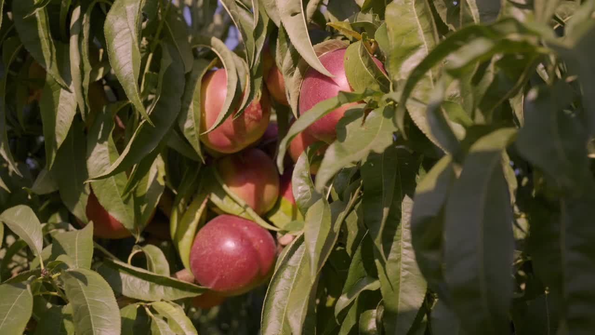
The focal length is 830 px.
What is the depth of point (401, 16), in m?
0.587
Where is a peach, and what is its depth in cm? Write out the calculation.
Pixel: (324, 91)
Opposite edges: (316, 137), (337, 49)
Apparent span = √((337 - 316)² + (137 - 49)²) = 90 px
Actual span ≈ 7.3 cm
Depth = focal length × actual span / apparent span = 830 × 7.3 / 90 = 67.3 cm
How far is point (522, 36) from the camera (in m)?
0.455
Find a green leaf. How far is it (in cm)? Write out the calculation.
Pixel: (480, 237)
Opposite edges: (475, 332), (486, 135)
Apparent span = √((486 - 475)² + (332 - 135)²) = 197 px
Actual span ≈ 10.6 cm
Depth = focal length × actual span / apparent span = 830 × 10.6 / 197 = 44.7 cm
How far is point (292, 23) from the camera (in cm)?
65.5
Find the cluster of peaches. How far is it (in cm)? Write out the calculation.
Pixel: (247, 177)
Opposite edges: (193, 304), (334, 50)
Apparent span = √((334 - 193)² + (304 - 50)²) = 291 px
Actual span ≈ 27.2 cm
Depth = focal length × actual span / apparent span = 830 × 27.2 / 291 = 77.6 cm
